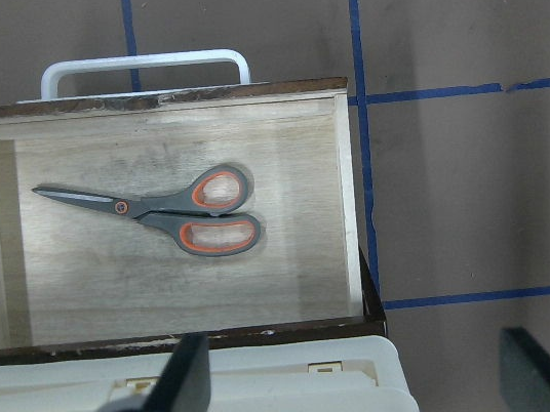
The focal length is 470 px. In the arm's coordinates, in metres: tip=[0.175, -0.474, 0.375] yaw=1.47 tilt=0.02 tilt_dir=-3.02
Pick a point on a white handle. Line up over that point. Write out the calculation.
White handle: at (61, 69)
Where the gripper would land: (331, 211)
Gap right in the image ≈ -0.221 m
Gap up in the image ≈ 0.124 m
Image right, in the arm's axes = (cos(yaw), sin(yaw)) = (cos(1.47), sin(1.47)) = (0.101, 0.995)
Image up, in the arm's axes = (-sin(yaw), cos(yaw)) = (-0.995, 0.101)
Move = gap right × image right + gap up × image up = -0.221 × (0.101, 0.995) + 0.124 × (-0.995, 0.101) = (-0.146, -0.207) m
Target = tip + move = (0.175, -0.474) + (-0.146, -0.207) = (0.029, -0.681) m
Distance to move = √((-0.146)² + (-0.207)²) = 0.253 m
Lined up to begin with (within 0.02 m)? 0.253 ≥ 0.02, so no
